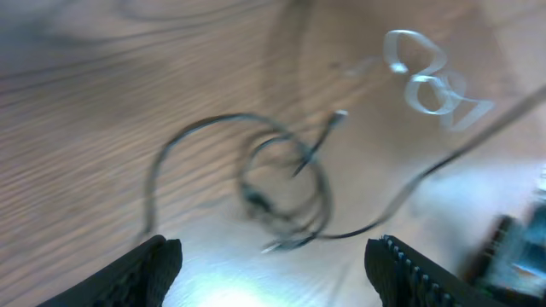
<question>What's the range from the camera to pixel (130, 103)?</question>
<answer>As far as I can tell, pixel (130, 103) is 30.5 cm from the camera.</answer>
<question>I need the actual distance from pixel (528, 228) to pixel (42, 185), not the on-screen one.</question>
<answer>The estimated distance from pixel (42, 185) to pixel (528, 228) is 82.8 cm.</answer>
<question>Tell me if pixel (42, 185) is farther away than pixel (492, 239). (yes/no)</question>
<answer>no</answer>
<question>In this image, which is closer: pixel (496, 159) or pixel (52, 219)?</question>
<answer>Between pixel (496, 159) and pixel (52, 219), the one closer to the camera is pixel (52, 219).</answer>
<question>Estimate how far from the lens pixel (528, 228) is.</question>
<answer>The picture puts pixel (528, 228) at a depth of 57.8 cm.</answer>
